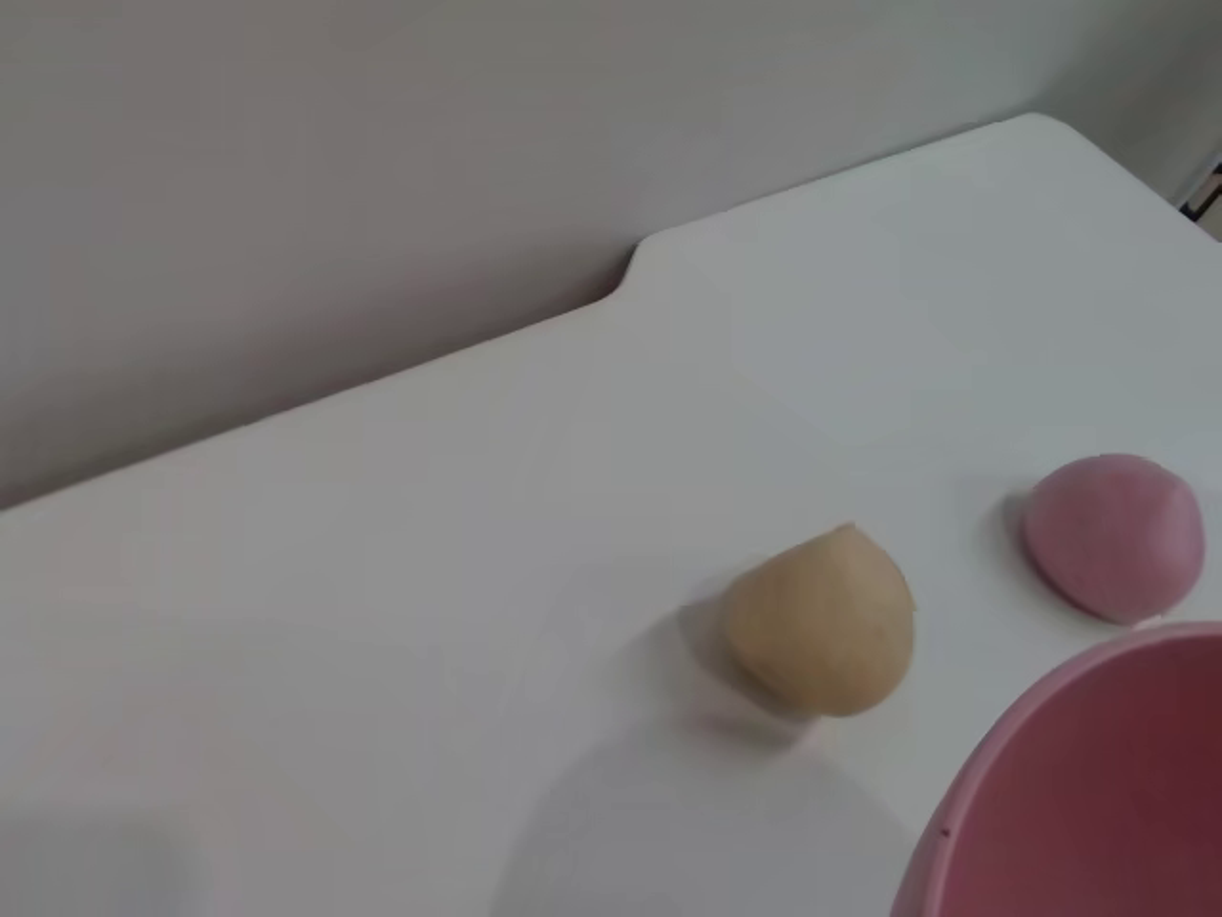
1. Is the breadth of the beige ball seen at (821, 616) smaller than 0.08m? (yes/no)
yes
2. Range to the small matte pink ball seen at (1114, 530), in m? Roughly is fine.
approximately 0.42m
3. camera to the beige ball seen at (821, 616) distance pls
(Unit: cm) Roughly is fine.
approximately 33cm
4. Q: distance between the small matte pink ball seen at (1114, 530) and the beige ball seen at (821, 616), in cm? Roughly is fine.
approximately 15cm
